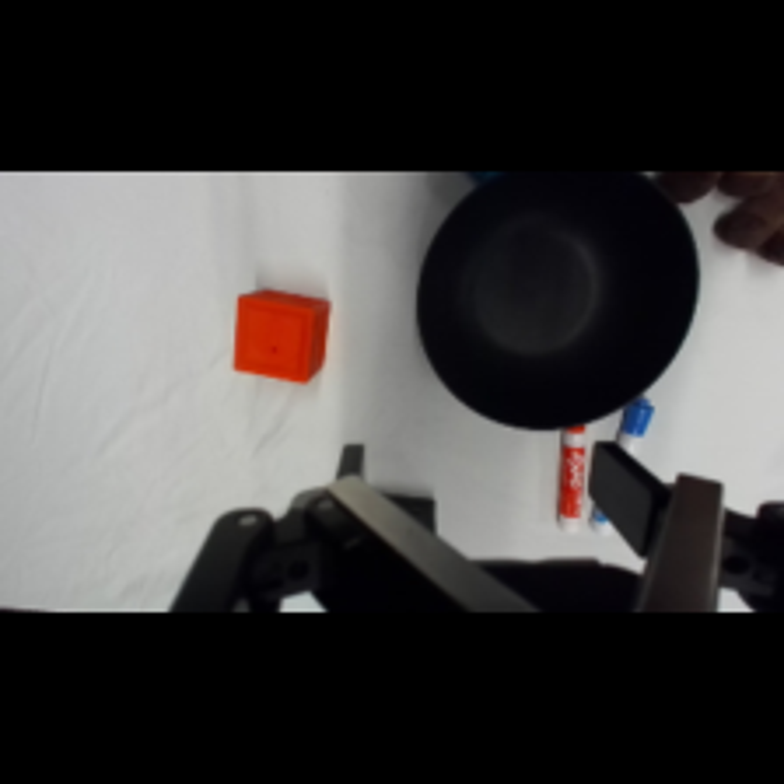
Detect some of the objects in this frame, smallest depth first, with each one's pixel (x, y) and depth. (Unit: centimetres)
1. red cube: [281, 334]; 30.2 cm
2. black bowl: [551, 302]; 32.7 cm
3. blue marker: [638, 418]; 33.2 cm
4. red marker: [572, 477]; 35.5 cm

